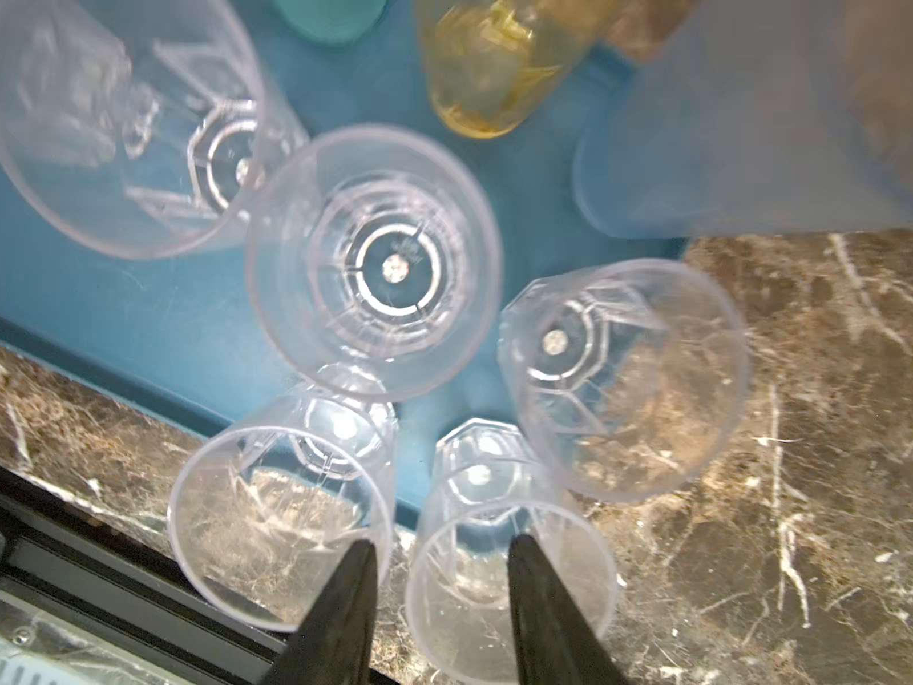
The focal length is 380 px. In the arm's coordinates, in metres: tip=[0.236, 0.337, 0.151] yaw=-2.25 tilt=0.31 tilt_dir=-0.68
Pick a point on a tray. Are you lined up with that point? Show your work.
Tray: at (149, 329)
Where the gripper would land: (439, 393)
Error right in the image ≈ -0.165 m
Error up in the image ≈ 0.037 m
Image right, in the arm's axes = (cos(yaw), sin(yaw)) = (cos(-2.25), sin(-2.25)) = (-0.628, -0.778)
Image up, in the arm's axes = (-sin(yaw), cos(yaw)) = (0.778, -0.628)
Move = error right × image right + error up × image up = -0.165 × (-0.628, -0.778) + 0.037 × (0.778, -0.628) = (0.132, 0.105) m
Goal = tip + move = (0.236, 0.337) + (0.132, 0.105) = (0.368, 0.442) m
Distance to move = √(0.132² + 0.105²) = 0.169 m
Lined up (within 0.02 m)? 0.169 ≥ 0.02, so no
